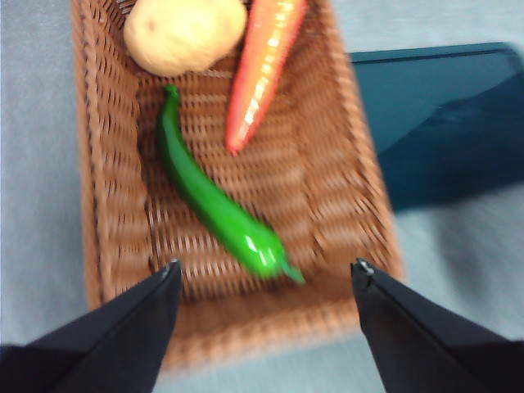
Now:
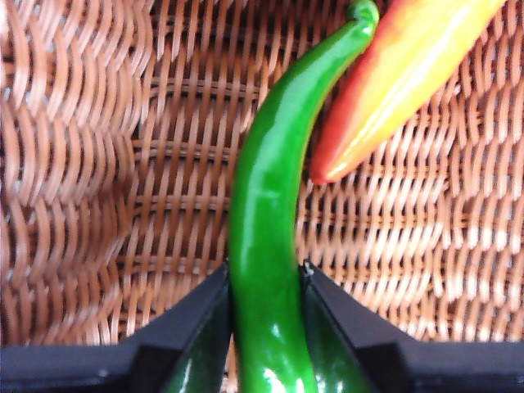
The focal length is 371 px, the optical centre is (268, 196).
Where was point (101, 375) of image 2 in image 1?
on the gripper
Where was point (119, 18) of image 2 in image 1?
[127, 100]
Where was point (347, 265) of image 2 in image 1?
[261, 198]
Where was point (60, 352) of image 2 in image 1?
on the gripper
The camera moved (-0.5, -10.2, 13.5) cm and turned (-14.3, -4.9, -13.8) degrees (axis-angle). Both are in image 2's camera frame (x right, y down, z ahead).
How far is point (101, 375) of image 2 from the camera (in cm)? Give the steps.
Same point in image 1: it moves with the camera, so can't triangulate
Estimated depth ≈ 7.7 cm
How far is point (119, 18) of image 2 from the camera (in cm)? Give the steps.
Same point in image 1: (127, 100)
Lens distortion: small
With the camera's turn undone = (127, 100) rotated by (14.3, 4.9, 13.8) degrees = (189, -34)
Parallax in x = 189 - 119 = 70 px
Pixels from centre = 189 - 268 = -79 px
Depth = (focal length · move right - pixels from centre · move ahead) / parallax = (371 · (-0.5) - (-79) · 13.5) / 70 = (-185.5 - (-1066.5)) / 70 = 881 / 70 = 12.6 cm
